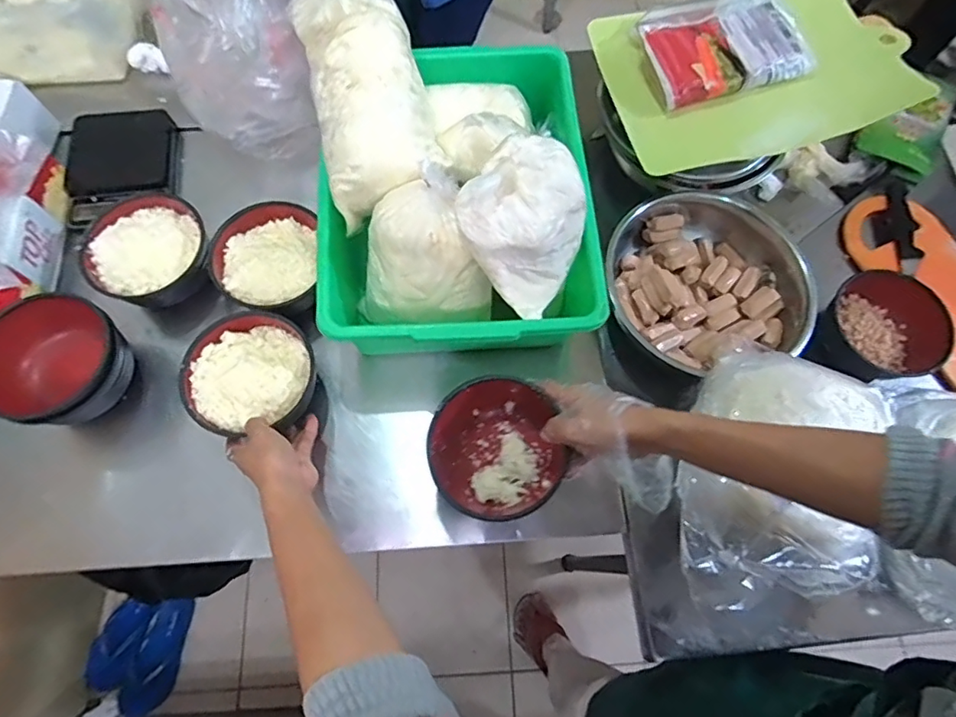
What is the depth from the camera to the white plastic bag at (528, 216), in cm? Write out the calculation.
Edge pixels: (524, 133), (524, 320)
Actual span across the view ~ 19.2 cm
Span in the image = 320 - 133 = 187 px
Focal length ~ 550 px
Distance = focal length * actual span / span in the image = 550 * 19.2 / 187 = 56.5 cm
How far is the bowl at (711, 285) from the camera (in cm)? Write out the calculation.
Edge pixels: (607, 287), (815, 287)
Actual span across the view ~ 26.8 cm
Span in the image = 815 - 607 = 208 px
Distance = focal length * actual span / span in the image = 550 * 26.8 / 208 = 70.9 cm
